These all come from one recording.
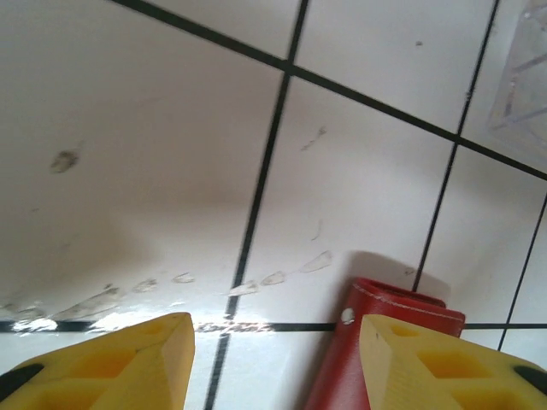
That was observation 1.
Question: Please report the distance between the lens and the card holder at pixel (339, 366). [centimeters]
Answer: Close to 14.1 centimeters.

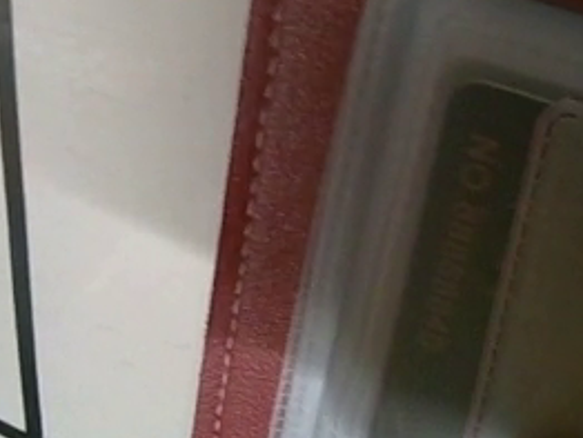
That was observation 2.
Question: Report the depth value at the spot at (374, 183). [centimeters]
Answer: I'd say 8.9 centimeters.

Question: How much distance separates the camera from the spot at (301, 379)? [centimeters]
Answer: I'd say 11.0 centimeters.

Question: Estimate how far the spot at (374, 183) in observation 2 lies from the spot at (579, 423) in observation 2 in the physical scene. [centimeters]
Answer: My estimate is 3.2 centimeters.

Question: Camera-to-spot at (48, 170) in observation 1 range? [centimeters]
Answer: 9.5 centimeters, roughly.

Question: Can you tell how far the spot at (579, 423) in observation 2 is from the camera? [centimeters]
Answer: It's roughly 8.8 centimeters from the lens.

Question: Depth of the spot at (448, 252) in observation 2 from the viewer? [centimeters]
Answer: Close to 8.7 centimeters.

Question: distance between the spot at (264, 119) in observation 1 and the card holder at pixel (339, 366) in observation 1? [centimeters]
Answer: It comes to 10.5 centimeters.

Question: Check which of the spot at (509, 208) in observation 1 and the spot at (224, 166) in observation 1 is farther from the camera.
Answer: The spot at (509, 208) in observation 1 is further.

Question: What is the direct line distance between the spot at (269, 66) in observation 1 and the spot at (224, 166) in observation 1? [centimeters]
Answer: My estimate is 3.9 centimeters.

